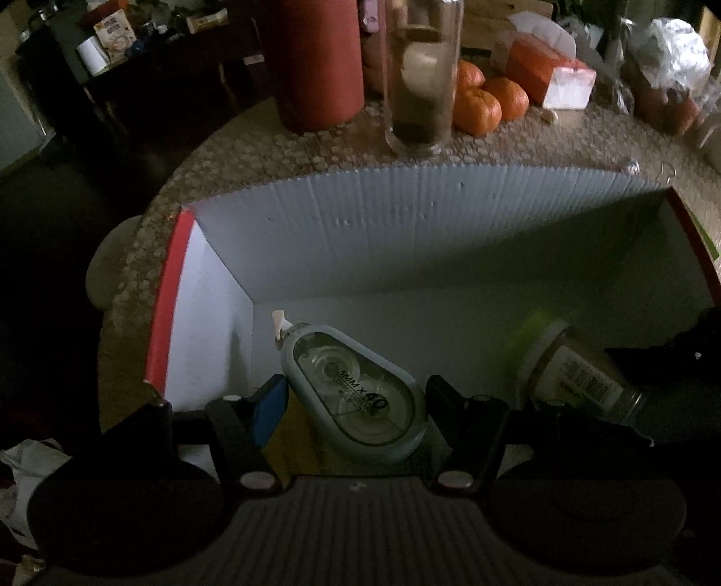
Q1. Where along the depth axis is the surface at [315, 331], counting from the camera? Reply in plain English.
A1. The z-distance from the camera to the surface at [315, 331] is 157 mm.

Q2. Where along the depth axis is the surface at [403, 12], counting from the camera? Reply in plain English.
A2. The z-distance from the camera to the surface at [403, 12] is 174 mm.

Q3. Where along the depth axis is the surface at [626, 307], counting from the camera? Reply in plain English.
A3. The z-distance from the camera to the surface at [626, 307] is 188 mm.

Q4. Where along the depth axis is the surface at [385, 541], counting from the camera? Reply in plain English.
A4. The z-distance from the camera to the surface at [385, 541] is 45 mm.

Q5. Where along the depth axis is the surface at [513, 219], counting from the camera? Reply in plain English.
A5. The z-distance from the camera to the surface at [513, 219] is 163 mm.

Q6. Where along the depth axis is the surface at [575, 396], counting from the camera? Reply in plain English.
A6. The z-distance from the camera to the surface at [575, 396] is 126 mm.

